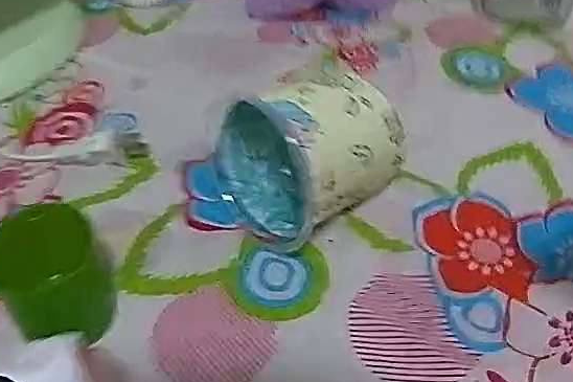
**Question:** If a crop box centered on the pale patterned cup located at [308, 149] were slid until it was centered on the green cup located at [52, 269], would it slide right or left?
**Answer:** left

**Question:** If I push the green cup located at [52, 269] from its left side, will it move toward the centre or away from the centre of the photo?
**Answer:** toward the centre

